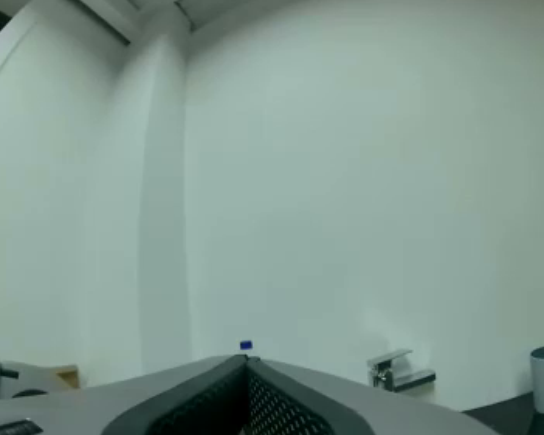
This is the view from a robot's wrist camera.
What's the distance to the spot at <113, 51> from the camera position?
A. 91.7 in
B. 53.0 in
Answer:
B
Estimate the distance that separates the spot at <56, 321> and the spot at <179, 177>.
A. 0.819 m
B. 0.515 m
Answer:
A
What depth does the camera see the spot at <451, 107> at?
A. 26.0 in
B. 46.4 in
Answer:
A
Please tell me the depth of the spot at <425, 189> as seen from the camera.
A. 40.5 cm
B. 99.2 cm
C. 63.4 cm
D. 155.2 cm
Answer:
C
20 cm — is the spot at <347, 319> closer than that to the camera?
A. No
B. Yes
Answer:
A
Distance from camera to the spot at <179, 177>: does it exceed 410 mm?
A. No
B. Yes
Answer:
B
